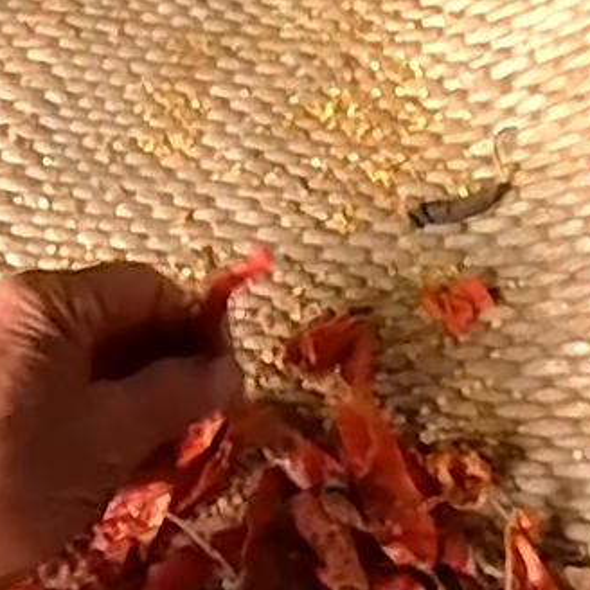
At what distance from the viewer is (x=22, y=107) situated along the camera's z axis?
463mm

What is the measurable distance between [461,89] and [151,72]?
144mm

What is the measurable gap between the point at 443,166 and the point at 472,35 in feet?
0.249

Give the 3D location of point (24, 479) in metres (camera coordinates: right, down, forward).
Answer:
(-0.064, 0.043, 0.252)

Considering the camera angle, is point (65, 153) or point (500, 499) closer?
point (500, 499)

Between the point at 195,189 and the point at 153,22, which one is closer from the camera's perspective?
the point at 195,189

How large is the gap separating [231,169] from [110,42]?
0.306 feet

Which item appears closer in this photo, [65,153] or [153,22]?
[65,153]

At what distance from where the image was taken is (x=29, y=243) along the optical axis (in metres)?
0.427

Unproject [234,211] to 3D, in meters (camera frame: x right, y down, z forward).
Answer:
(-0.026, -0.036, 0.444)

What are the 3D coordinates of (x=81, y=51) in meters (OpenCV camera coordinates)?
(-0.099, -0.113, 0.484)

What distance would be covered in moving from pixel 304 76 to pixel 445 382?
169 millimetres

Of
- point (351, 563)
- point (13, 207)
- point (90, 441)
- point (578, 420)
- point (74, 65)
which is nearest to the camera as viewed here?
point (90, 441)

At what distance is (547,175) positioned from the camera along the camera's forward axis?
439mm

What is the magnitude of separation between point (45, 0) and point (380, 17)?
0.164 metres

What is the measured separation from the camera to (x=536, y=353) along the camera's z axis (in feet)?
1.335

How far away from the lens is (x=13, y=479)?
9.82 inches

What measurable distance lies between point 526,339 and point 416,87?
0.468 ft

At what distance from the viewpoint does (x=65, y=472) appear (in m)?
0.263

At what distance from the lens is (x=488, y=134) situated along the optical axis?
463mm

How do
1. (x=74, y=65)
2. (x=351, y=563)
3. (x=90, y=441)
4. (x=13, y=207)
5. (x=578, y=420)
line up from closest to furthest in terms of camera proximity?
(x=90, y=441)
(x=351, y=563)
(x=578, y=420)
(x=13, y=207)
(x=74, y=65)

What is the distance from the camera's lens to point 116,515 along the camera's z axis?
37.2cm

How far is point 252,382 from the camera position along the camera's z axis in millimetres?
404
